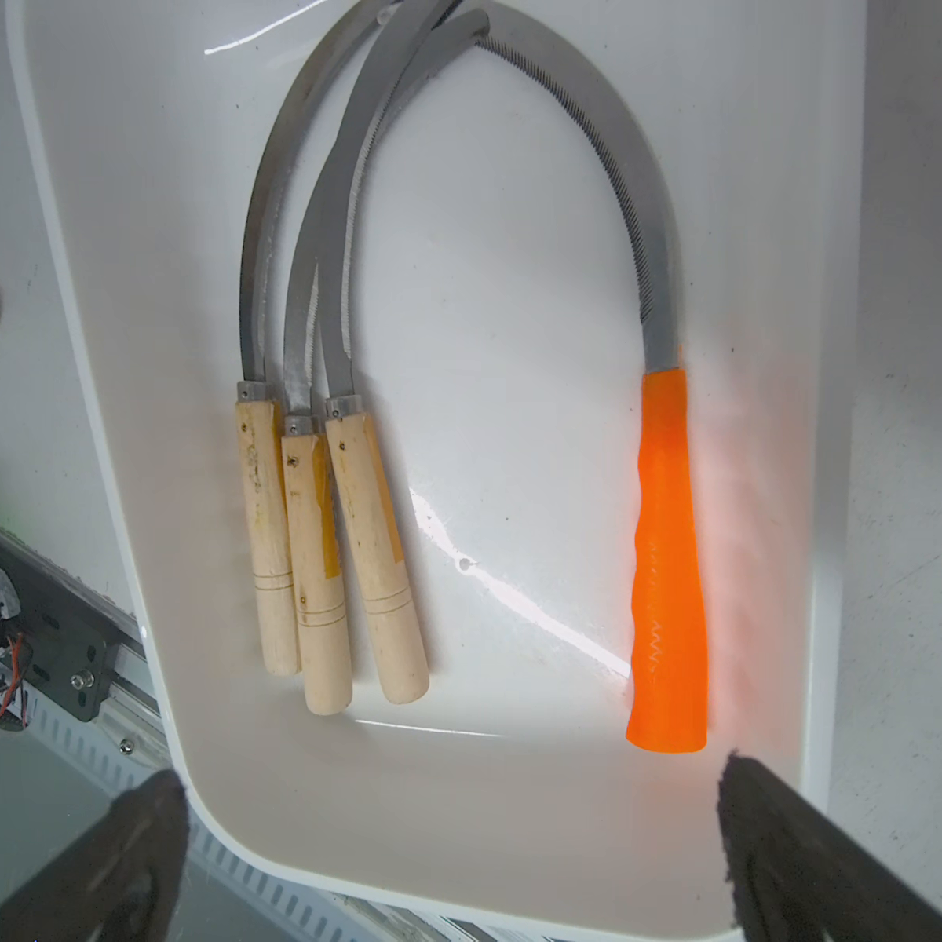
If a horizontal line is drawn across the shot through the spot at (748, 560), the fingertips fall below it.
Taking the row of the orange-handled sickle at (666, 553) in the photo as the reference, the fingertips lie below it.
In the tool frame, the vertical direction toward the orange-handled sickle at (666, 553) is down.
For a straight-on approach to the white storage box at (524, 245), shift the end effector 2 inches to the right and 3 inches up.
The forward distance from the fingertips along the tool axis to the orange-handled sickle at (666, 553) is 4 inches.
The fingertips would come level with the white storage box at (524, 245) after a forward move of 6 inches.
